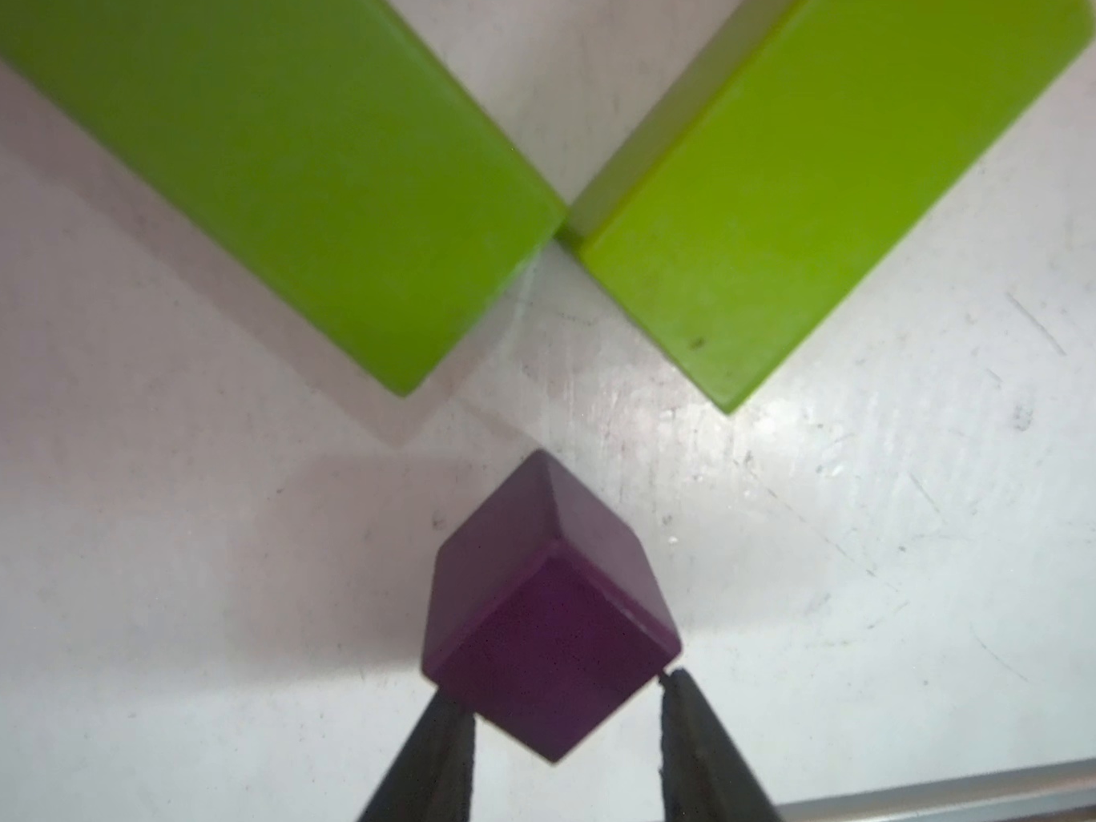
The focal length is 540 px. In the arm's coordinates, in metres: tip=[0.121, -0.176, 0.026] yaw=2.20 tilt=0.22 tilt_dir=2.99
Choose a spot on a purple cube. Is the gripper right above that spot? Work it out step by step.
Purple cube: pixel (548, 611)
Where the gripper would land: (560, 697)
Offset right in the picture ≈ -0.004 m
Offset up in the picture ≈ 0.025 m
Picture right, in the arm's axes = (cos(yaw), sin(yaw)) = (cos(2.20), sin(2.20)) = (-0.589, 0.808)
Picture up, in the arm's axes = (-sin(yaw), cos(yaw)) = (-0.808, -0.589)
Move = offset right · picture right + offset up · picture up = -0.004 · (-0.589, 0.808) + 0.025 · (-0.808, -0.589) = (-0.018, -0.018) m
Goal = tip + move = (0.121, -0.176) + (-0.018, -0.018) = (0.103, -0.194) m
Distance to move = √((-0.018)² + (-0.018)²) = 0.025 m
Lined up (within 0.02 m)? 0.025 ≥ 0.02, so no
